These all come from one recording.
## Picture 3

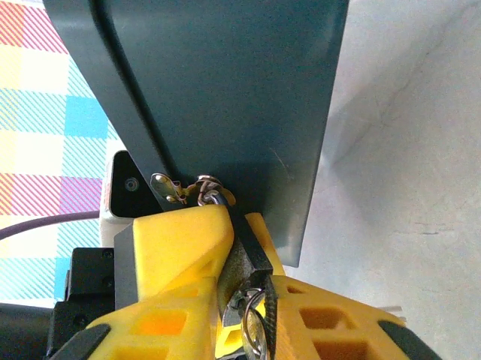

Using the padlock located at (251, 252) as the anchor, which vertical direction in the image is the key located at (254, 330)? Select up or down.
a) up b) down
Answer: b) down
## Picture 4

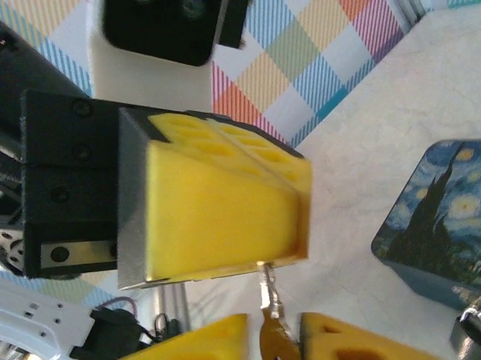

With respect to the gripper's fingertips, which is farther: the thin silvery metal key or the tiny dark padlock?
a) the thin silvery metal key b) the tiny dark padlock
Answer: b) the tiny dark padlock
